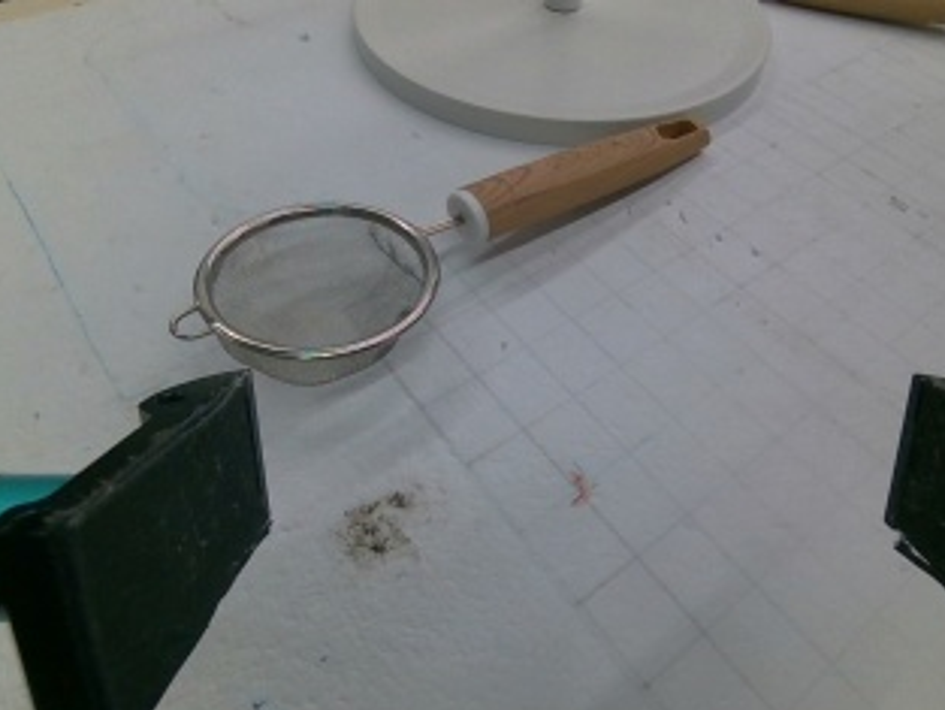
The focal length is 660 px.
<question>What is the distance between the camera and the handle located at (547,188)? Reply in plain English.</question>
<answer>Looking through the camera, the handle located at (547,188) is about 226 millimeters away.</answer>
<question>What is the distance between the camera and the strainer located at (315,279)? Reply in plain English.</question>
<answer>Looking through the camera, the strainer located at (315,279) is about 222 millimeters away.</answer>
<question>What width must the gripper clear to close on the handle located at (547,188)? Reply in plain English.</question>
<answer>Width-wise, the handle located at (547,188) comes in at 20 millimeters.</answer>
